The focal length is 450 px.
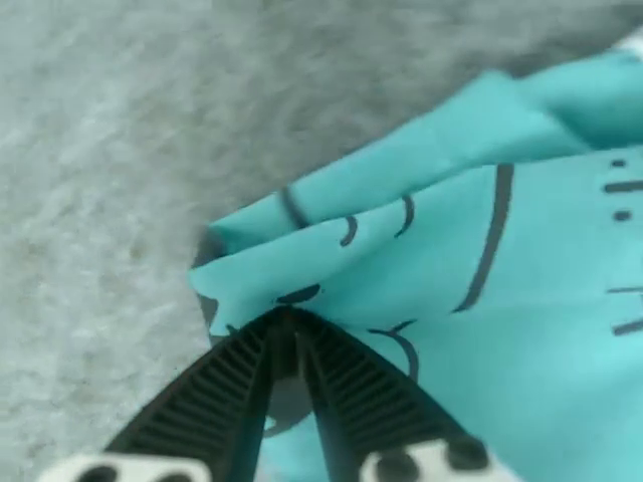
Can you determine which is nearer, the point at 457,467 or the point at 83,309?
the point at 457,467

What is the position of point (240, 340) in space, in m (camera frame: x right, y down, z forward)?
(-0.019, 0.024, 0.110)

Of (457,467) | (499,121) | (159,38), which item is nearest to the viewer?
(457,467)

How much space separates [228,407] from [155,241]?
0.225 ft

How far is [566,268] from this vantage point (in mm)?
115

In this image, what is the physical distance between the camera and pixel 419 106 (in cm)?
12.9

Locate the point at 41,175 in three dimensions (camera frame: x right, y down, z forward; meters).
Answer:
(-0.087, -0.021, 0.141)

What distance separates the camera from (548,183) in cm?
10.8

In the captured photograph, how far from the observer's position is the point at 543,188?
10.9 cm

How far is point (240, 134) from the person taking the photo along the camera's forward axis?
13.4 centimetres

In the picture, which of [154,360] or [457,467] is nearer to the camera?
[457,467]

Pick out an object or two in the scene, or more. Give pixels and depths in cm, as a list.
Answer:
- teal shirt (482, 332): 12.1 cm

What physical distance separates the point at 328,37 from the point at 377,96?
2.2 cm

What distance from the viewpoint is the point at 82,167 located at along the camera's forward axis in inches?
5.51

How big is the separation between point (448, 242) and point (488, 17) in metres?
0.064

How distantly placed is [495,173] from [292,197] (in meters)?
0.051

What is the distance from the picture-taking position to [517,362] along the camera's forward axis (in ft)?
0.399

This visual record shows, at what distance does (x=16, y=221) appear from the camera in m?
0.144
